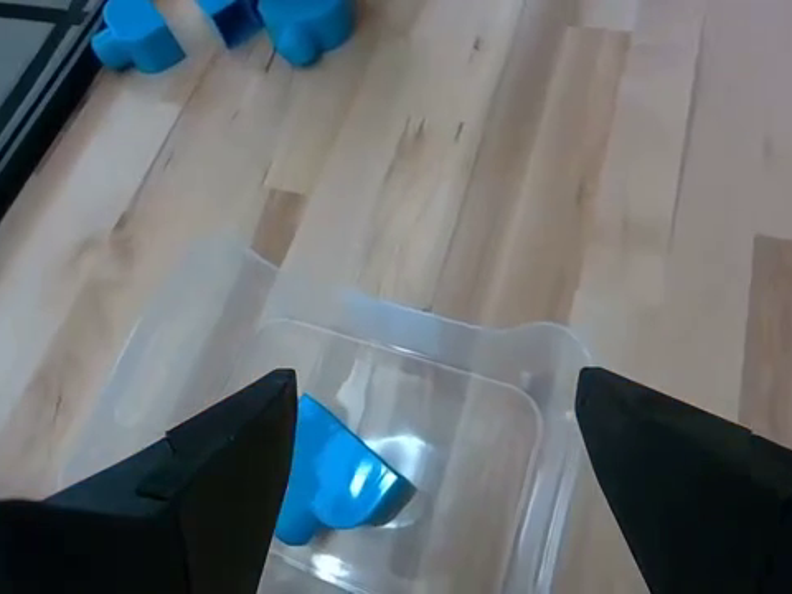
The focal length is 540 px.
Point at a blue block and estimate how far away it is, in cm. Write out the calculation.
Position in the image: (137, 42)
Opposite edges: (93, 36), (174, 36)
Size in the image = 174 - 93 = 81 px
Physical size ~ 6.3 cm
Depth = focal length * physical size / size in the image = 540 * 6.3 / 81 = 42.0 cm
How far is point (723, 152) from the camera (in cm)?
31.8
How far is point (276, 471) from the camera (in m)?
0.093
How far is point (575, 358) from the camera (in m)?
0.284
